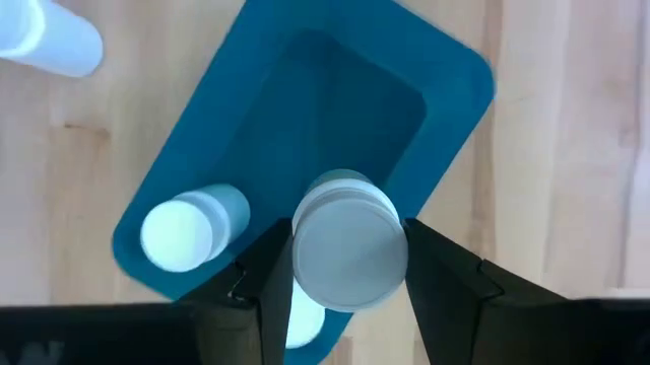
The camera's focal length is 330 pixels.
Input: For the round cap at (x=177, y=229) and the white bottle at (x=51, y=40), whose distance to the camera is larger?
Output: white bottle
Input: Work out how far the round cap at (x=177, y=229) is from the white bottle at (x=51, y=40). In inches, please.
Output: 5.3
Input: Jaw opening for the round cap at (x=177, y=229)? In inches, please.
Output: 1.3
